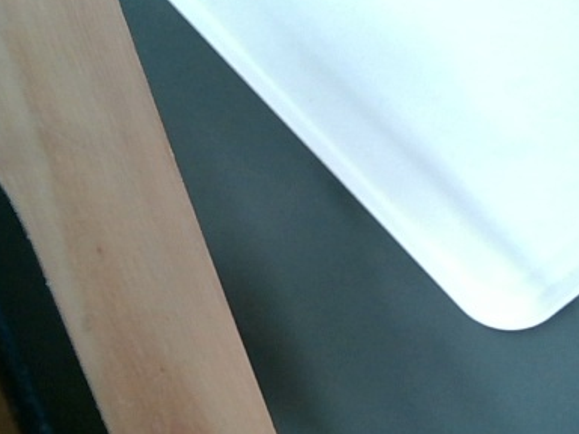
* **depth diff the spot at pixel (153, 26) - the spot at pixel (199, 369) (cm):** 20
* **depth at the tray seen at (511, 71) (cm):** 30
